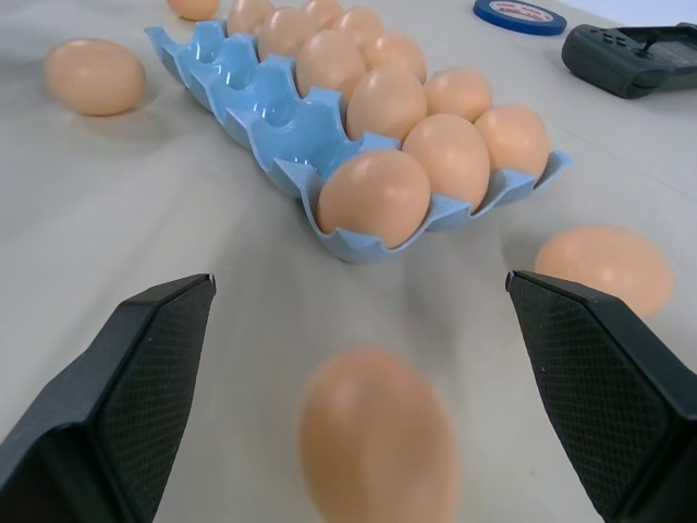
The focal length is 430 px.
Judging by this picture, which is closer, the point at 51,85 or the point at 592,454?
the point at 592,454

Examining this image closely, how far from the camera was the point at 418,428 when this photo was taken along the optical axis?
0.377 ft

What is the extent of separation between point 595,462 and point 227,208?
17.9 cm

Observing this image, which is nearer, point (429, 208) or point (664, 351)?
point (664, 351)

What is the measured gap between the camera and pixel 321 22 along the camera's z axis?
0.976 ft

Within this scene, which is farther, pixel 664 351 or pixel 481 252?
pixel 481 252

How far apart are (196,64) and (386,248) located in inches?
6.71

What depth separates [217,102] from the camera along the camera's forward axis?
0.227 meters

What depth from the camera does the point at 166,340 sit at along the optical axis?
0.243 ft

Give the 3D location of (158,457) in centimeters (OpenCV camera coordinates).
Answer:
(-3.0, 3.2, 6.9)

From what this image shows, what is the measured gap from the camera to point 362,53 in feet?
0.843

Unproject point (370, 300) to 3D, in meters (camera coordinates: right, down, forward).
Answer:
(0.012, 0.016, 0.181)

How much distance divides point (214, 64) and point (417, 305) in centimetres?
19.2

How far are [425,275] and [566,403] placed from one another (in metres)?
0.118

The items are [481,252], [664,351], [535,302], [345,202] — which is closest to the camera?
[664,351]

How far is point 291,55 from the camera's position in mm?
253

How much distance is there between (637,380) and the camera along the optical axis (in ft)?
0.200

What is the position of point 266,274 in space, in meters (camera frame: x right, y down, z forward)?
(-0.032, 0.006, 0.181)

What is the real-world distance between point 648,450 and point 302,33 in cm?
26.6

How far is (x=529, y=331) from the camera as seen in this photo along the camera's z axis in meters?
0.095

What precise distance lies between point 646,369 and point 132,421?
0.244 feet

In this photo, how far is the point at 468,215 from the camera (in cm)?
19.1

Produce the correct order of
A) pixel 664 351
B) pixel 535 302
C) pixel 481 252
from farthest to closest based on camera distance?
pixel 481 252
pixel 535 302
pixel 664 351
